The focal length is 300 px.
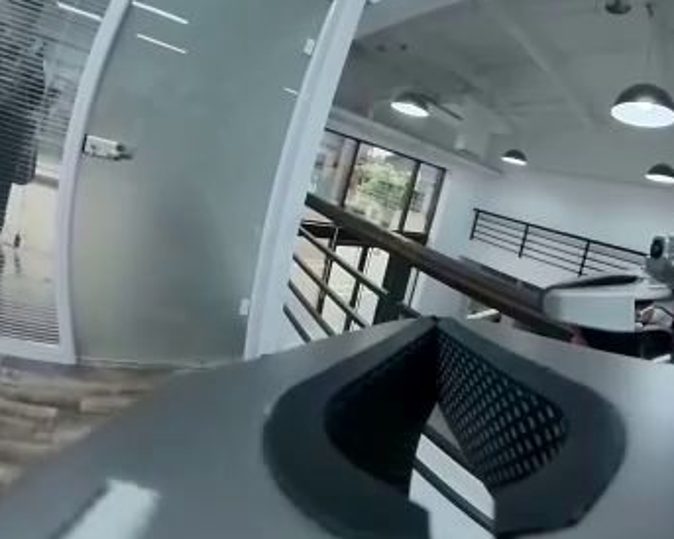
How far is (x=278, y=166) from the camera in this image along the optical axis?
1469 mm

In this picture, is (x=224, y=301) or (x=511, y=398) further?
(x=224, y=301)

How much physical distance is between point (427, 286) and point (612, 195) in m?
4.554

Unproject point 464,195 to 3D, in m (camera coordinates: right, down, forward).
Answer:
(3.166, -1.772, 6.819)

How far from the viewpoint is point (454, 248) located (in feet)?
23.849

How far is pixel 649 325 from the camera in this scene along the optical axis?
151 millimetres

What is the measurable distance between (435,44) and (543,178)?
416.5 centimetres

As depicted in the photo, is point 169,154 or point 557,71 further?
point 557,71

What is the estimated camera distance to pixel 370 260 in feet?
21.752

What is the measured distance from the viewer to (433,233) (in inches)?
274.56

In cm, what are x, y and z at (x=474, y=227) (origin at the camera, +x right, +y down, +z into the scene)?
(352.2, -98.2, 711.5)

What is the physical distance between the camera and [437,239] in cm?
701.9

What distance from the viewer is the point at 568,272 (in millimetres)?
5164

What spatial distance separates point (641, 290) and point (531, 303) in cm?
55.2

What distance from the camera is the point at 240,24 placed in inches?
42.84

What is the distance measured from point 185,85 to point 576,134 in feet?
21.278

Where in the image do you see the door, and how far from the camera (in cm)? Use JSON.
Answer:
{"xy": [191, 130], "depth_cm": 123.7}

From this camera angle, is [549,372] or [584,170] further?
[584,170]
